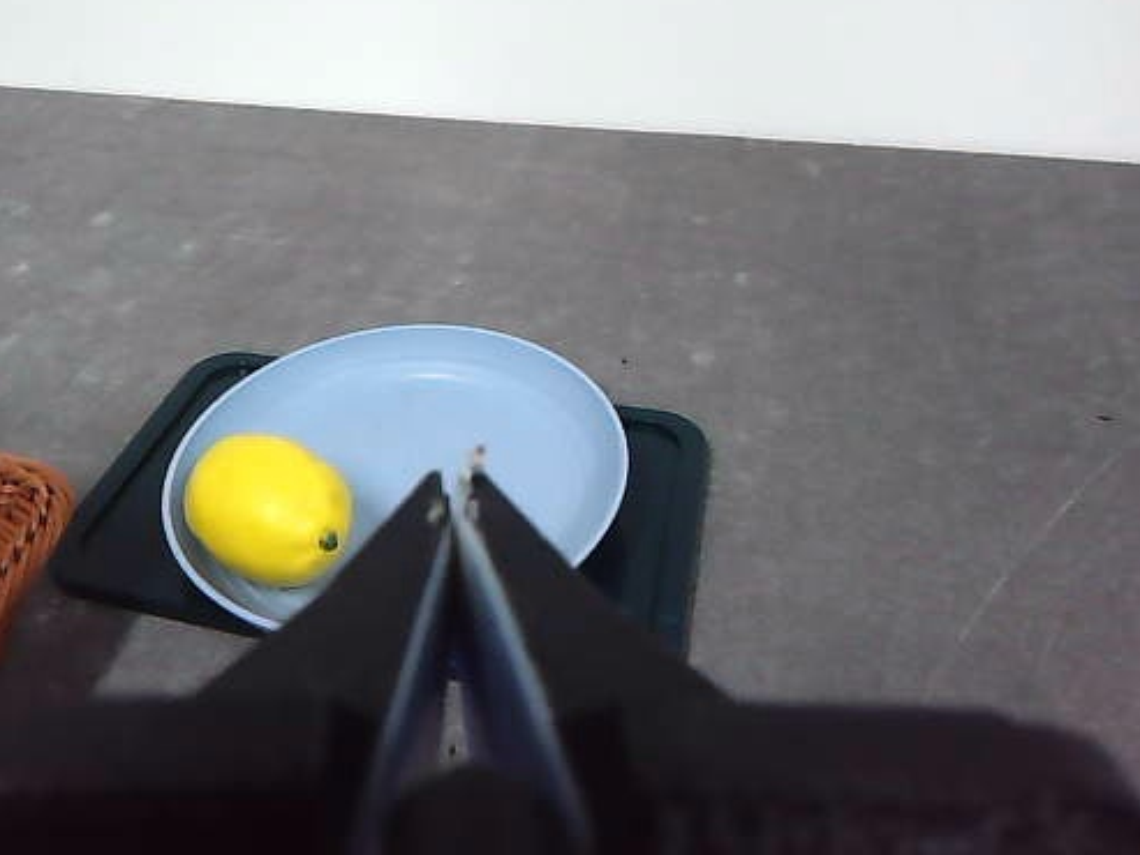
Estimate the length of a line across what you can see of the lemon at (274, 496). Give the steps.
Real span ≈ 5.3 cm
Opposite edges: (237, 571), (300, 445)
Apparent span = √((300 - 237)² + (571 - 445)²) = 141 px
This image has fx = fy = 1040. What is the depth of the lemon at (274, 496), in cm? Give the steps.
Distance from the camera = focal length × real span / apparent span = 1040 × 5.3 / 141 = 39.1 cm
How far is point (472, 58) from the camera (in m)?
0.795
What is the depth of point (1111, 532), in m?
0.437
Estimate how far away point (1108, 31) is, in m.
0.668
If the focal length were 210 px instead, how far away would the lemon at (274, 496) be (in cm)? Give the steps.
Distance from the camera = focal length × real span / apparent span = 210 × 5.3 / 141 = 7.9 cm
